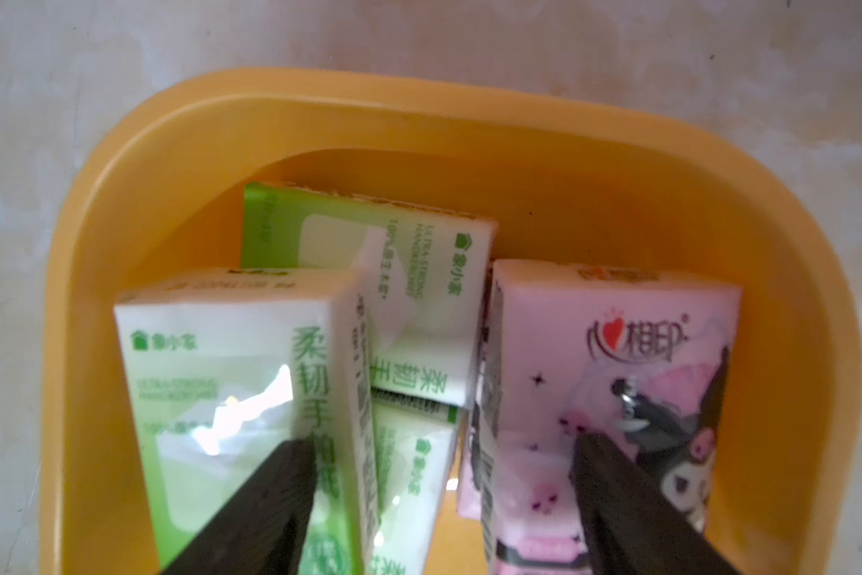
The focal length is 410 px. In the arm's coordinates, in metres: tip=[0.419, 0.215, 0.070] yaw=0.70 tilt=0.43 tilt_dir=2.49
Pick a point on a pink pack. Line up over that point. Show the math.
Pink pack: pixel (611, 359)
Spot straight below the gripper: (448, 420)
Gap right in the picture ≈ 0.036 m
Gap up in the picture ≈ 0.027 m
Picture right, in the arm's axes = (cos(yaw), sin(yaw)) = (cos(0.70), sin(0.70)) = (0.765, 0.644)
Picture up, in the arm's axes = (-sin(yaw), cos(yaw)) = (-0.644, 0.765)
Move = gap right * picture right + gap up * picture up = 0.036 * (0.765, 0.644) + 0.027 * (-0.644, 0.765) = (0.010, 0.044) m
New position = tip + move = (0.419, 0.215) + (0.010, 0.044) = (0.429, 0.259) m
Distance to move = sqrt(0.010^2 + 0.044^2) = 0.045 m
Lined up before the move (within 0.02 m)? 0.045 >= 0.02, so no
